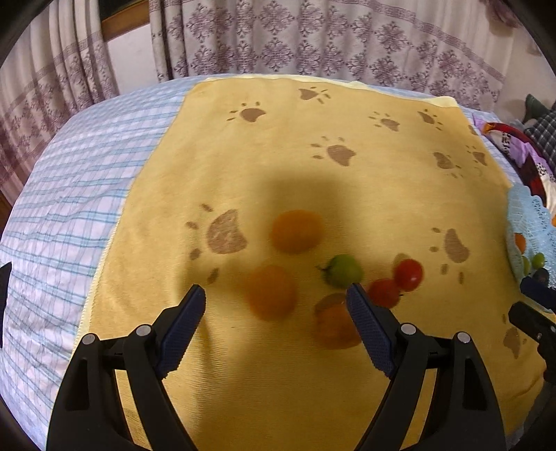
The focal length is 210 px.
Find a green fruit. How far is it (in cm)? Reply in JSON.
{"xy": [342, 271], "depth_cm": 15.6}
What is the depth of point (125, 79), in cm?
57.0
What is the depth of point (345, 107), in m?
0.322
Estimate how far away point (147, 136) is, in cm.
29.2
